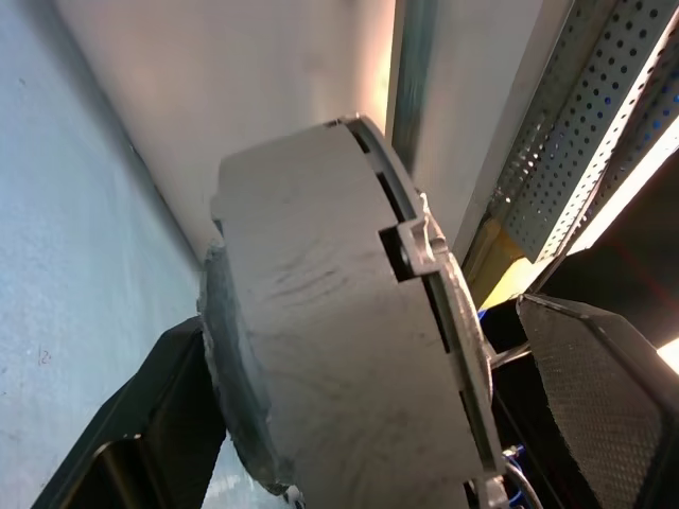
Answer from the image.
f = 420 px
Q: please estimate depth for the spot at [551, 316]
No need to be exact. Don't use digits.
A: four inches
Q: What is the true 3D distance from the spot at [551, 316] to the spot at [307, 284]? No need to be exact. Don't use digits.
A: two inches
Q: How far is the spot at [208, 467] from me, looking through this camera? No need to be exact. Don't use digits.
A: three inches
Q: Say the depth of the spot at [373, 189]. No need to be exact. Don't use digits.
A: three inches
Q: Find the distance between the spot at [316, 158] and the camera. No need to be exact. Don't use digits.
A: three inches
